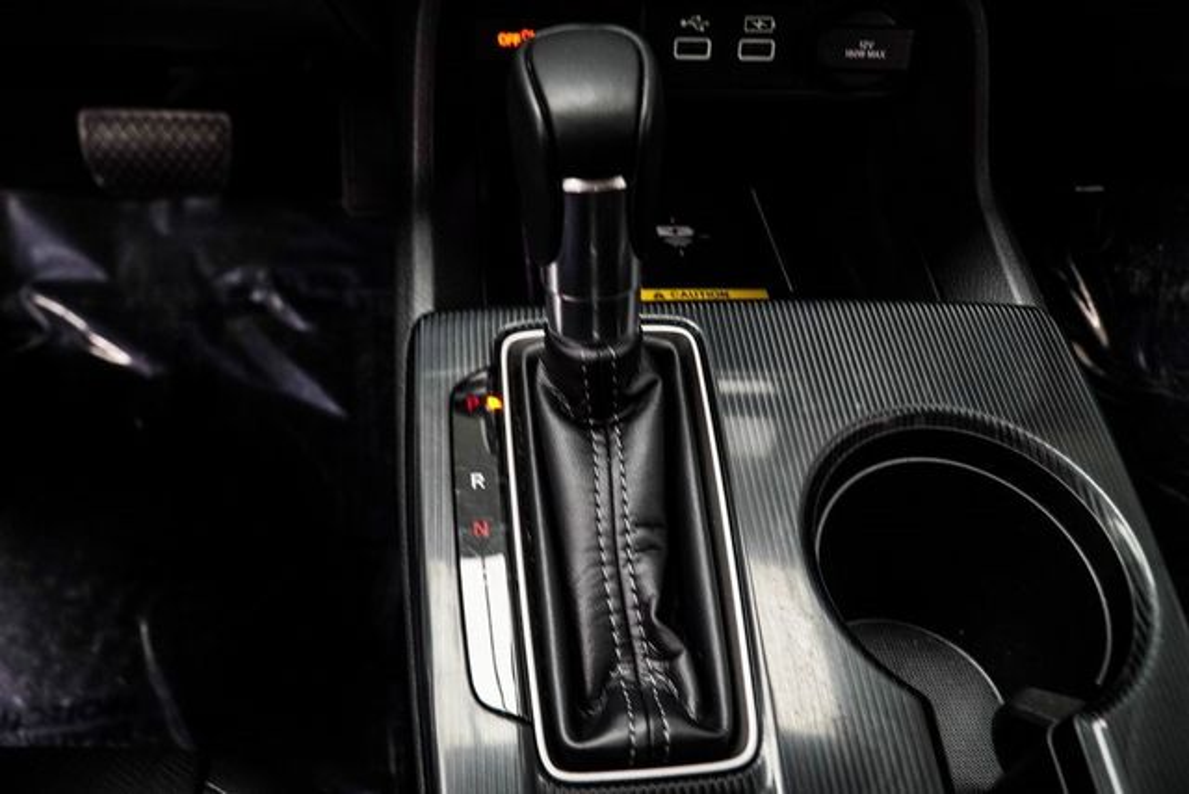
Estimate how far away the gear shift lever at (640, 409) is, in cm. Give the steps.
Endpoints: (537, 32), (654, 777)
Real span ≈ 21.4 cm
Span in the image = √((654 − 537)² + (777 − 32)²) = 754 px
Focal length ≈ 990 px
Depth = focal length × real span / span in the image = 990 × 21.4 / 754 = 28.1 cm
